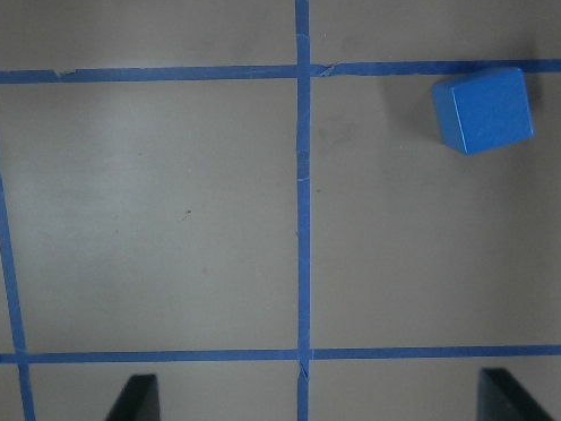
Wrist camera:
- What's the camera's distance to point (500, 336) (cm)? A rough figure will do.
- around 46 cm
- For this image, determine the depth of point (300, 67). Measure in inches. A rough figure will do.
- around 16 in
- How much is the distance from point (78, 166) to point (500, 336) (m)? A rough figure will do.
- around 0.38 m
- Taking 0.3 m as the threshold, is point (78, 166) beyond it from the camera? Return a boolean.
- true
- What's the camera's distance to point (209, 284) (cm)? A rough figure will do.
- around 44 cm
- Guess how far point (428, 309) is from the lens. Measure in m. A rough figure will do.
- around 0.45 m
